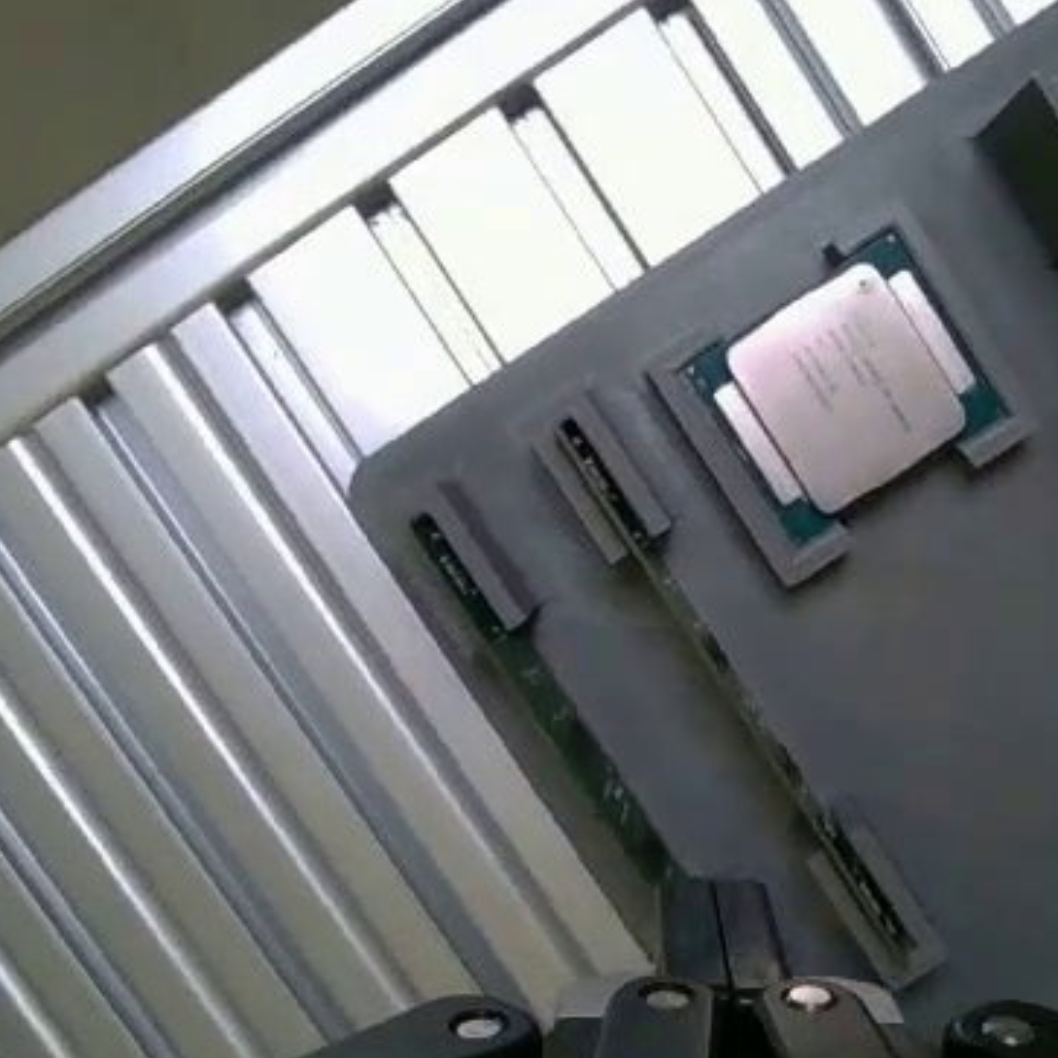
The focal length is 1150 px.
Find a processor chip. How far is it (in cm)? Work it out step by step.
Position in the image: (840, 377)
Edges: (795, 304), (905, 469)
Span in the image = √((905 − 795)² + (469 − 304)²) = 198 px
True span ≈ 4.2 cm
Distance = focal length × true span ÷ span in the image = 1150 × 4.2 ÷ 198 = 24.4 cm
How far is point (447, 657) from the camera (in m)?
0.27
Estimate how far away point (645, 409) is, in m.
0.26
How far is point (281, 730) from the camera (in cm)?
27.5
